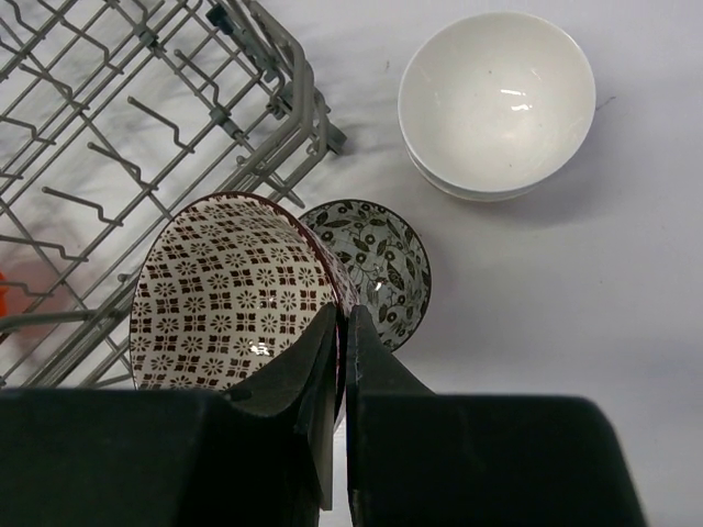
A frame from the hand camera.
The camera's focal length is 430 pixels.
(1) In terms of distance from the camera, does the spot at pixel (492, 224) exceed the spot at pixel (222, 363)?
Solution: yep
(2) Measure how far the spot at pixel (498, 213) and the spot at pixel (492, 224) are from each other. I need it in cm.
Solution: 1.0
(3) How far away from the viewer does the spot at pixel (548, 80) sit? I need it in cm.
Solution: 27.9
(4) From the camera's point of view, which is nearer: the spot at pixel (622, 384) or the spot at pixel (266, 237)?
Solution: spot at pixel (266, 237)
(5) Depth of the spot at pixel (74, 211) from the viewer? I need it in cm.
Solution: 40.8
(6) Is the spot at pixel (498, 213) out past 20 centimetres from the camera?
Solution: yep
